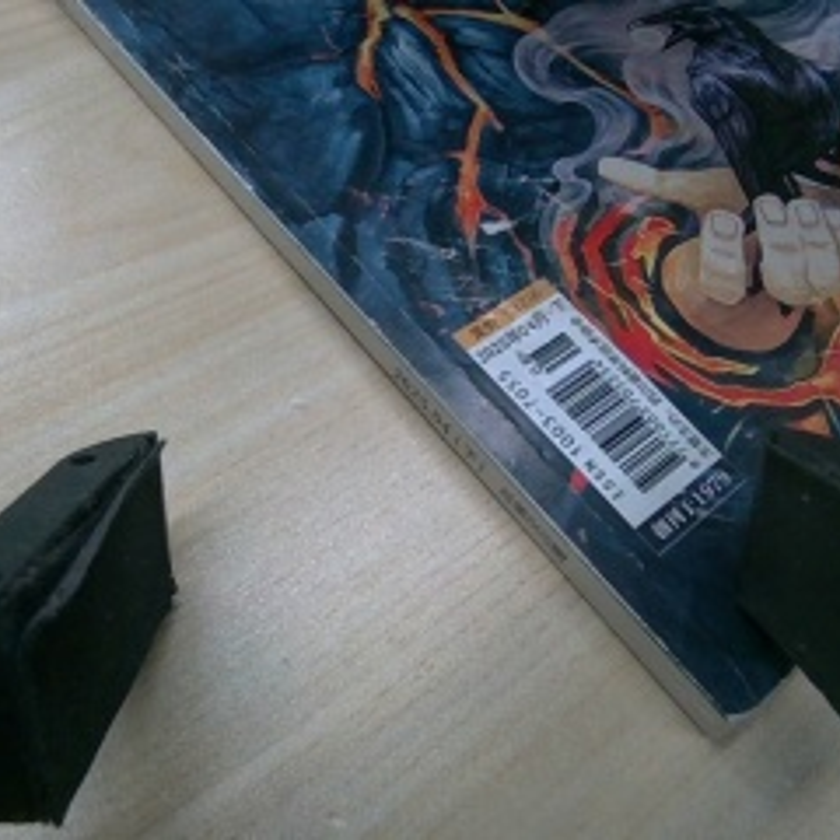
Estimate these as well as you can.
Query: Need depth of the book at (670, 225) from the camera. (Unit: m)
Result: Estimated at 0.134 meters.
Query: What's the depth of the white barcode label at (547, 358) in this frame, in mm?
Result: Roughly 117 millimeters from the viewpoint.
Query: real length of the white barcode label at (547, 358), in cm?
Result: It measures roughly 4.3 centimeters.
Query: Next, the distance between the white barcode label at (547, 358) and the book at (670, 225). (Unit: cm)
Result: approx 3.9 centimeters
